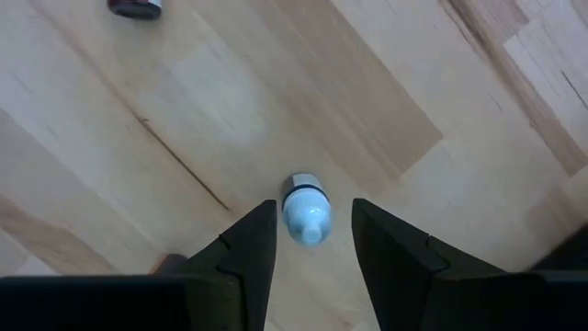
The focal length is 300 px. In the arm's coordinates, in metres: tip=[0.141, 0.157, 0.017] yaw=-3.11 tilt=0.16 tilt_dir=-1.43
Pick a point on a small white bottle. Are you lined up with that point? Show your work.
Small white bottle: pixel (303, 213)
Spot straight below the gripper: (321, 214)
Gap right in the image ≈ -0.007 m
Gap up in the image ≈ 0.004 m
Image right, in the arm's axes = (cos(yaw), sin(yaw)) = (cos(-3.11), sin(-3.11)) = (-1.000, -0.032)
Image up, in the arm's axes = (-sin(yaw), cos(yaw)) = (0.032, -1.000)
Move = gap right · image right + gap up · image up = -0.007 · (-1.000, -0.032) + 0.004 · (0.032, -1.000) = (0.007, -0.004) m
Target = tip + move = (0.141, 0.157) + (0.007, -0.004) = (0.148, 0.153) m
Distance to move = √(0.007² + (-0.004)²) = 0.008 m
Lined up (within 0.02 m)? 0.008 < 0.02, so yes
